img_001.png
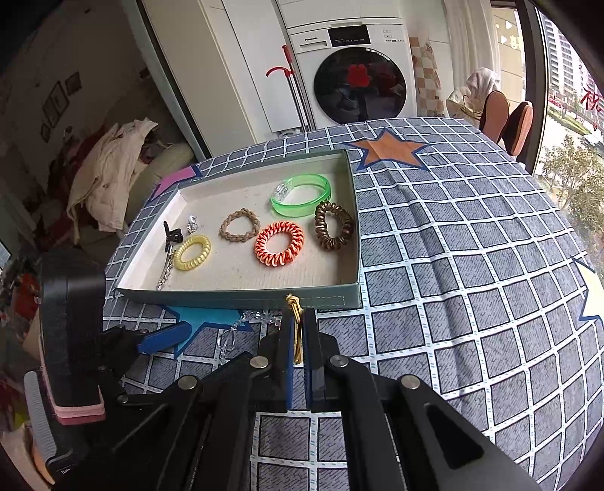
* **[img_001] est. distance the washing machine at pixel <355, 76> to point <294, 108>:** 397 millimeters
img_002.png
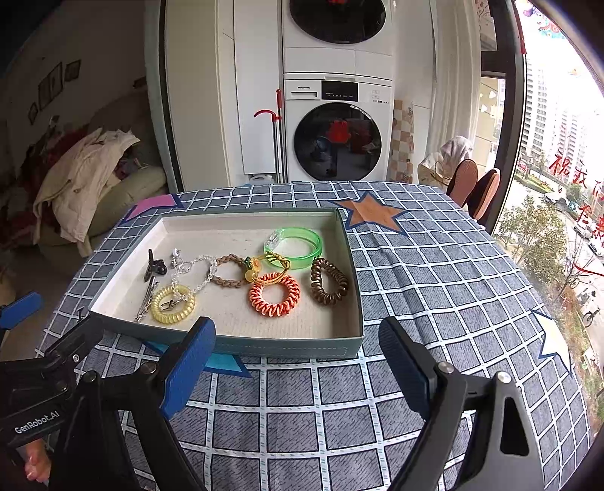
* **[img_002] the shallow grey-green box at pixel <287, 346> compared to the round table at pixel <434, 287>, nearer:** The shallow grey-green box
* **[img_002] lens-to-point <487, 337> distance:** 180 millimeters
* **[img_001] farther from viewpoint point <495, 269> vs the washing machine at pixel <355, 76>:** The washing machine at pixel <355, 76>
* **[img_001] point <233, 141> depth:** 1010 millimeters
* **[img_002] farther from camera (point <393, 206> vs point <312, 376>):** Point <393, 206>
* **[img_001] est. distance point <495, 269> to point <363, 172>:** 211 millimeters
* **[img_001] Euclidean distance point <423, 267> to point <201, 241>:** 253 millimeters
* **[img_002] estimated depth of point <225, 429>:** 138 millimeters
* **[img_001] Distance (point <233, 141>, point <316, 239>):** 1005 millimeters
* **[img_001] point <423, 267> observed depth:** 182 millimeters
